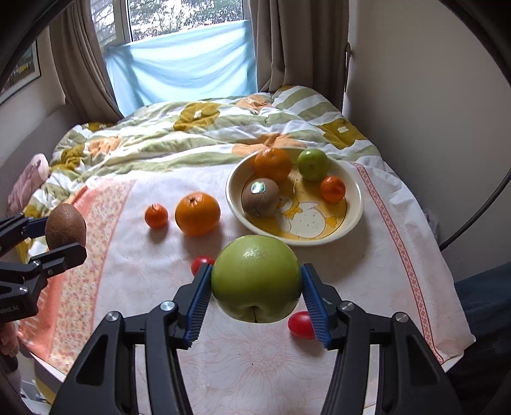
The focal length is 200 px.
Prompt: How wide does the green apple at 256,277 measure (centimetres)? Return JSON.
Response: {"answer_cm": 4.9}

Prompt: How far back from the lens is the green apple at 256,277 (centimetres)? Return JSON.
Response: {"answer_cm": 9.4}

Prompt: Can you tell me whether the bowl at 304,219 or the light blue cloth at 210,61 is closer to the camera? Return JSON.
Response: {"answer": "bowl"}

